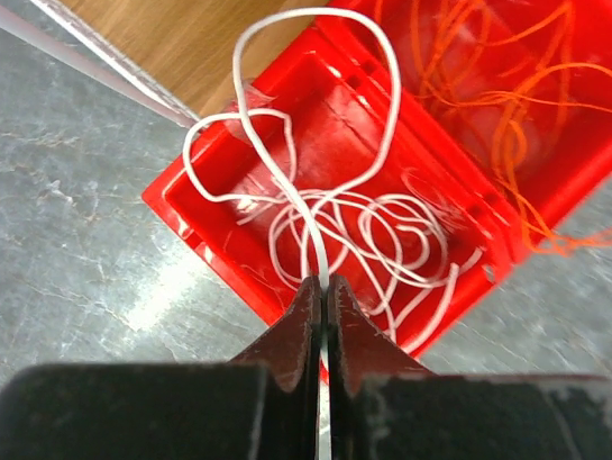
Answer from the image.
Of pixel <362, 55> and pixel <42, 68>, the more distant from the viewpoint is pixel <42, 68>.
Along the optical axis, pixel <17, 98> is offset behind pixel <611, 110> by 4.8 cm.
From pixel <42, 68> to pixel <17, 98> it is 2.6 cm.
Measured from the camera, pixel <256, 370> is 3.6 cm away.
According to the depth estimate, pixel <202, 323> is 30.6 cm from the camera.
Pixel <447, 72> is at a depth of 28.2 cm.
